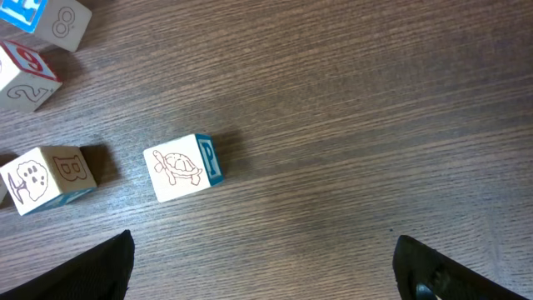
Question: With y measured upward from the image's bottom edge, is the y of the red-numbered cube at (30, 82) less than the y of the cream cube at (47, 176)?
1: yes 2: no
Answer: 2

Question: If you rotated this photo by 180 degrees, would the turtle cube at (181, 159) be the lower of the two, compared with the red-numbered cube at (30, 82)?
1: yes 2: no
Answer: 2

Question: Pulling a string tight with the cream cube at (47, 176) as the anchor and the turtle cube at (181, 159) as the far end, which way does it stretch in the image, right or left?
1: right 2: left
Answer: 1

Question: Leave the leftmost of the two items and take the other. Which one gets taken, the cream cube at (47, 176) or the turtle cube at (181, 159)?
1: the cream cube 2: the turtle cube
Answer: 2

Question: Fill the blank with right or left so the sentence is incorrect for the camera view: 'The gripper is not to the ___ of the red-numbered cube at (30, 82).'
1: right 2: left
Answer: 1

